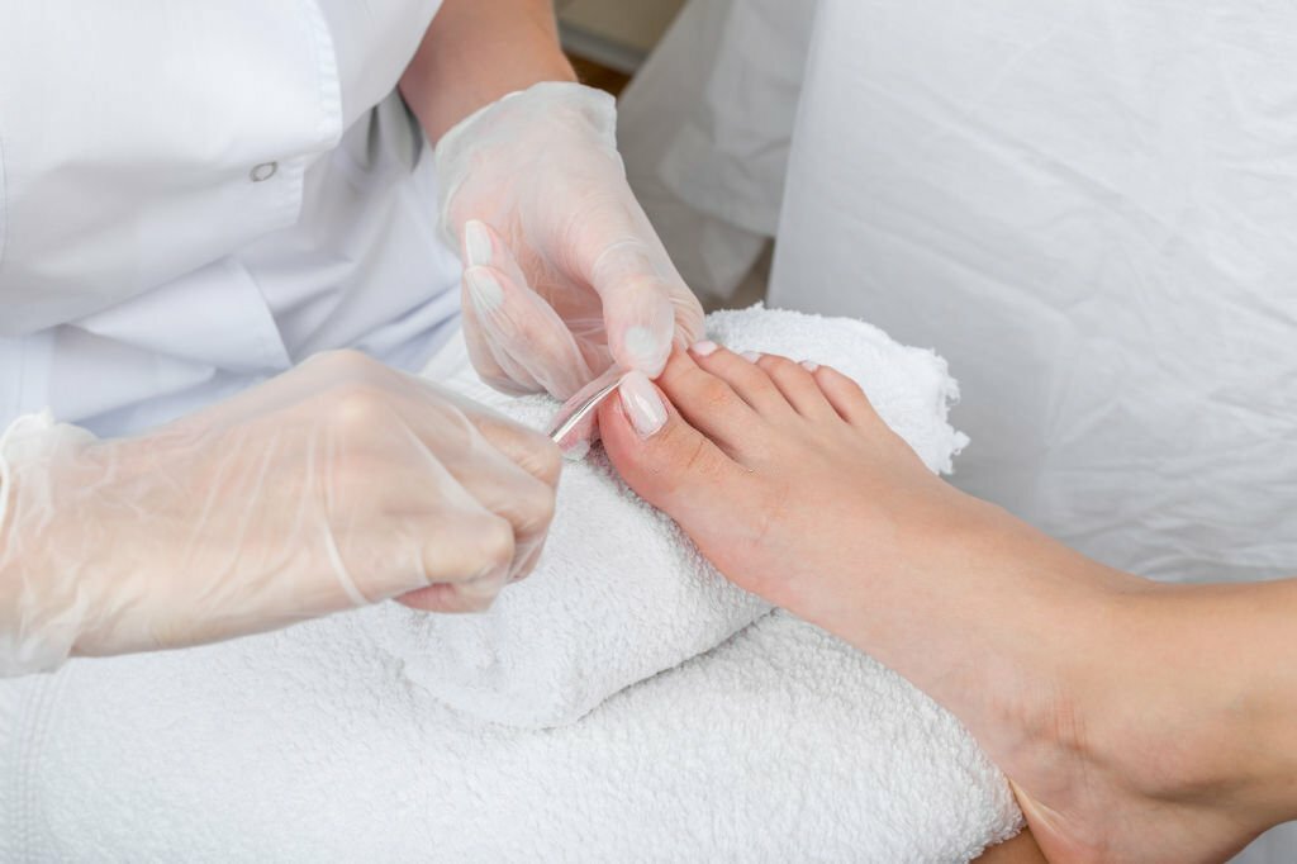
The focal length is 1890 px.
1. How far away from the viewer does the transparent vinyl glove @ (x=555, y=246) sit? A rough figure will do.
The transparent vinyl glove @ (x=555, y=246) lies at roughly 96cm from the camera.
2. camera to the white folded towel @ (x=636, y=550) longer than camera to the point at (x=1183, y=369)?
No.
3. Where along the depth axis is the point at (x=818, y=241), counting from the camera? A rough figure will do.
The z-distance from the camera to the point at (x=818, y=241) is 120cm.
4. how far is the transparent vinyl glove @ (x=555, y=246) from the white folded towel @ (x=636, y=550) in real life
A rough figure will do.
Straight-line distance, the white folded towel @ (x=636, y=550) to the transparent vinyl glove @ (x=555, y=246): 18cm.
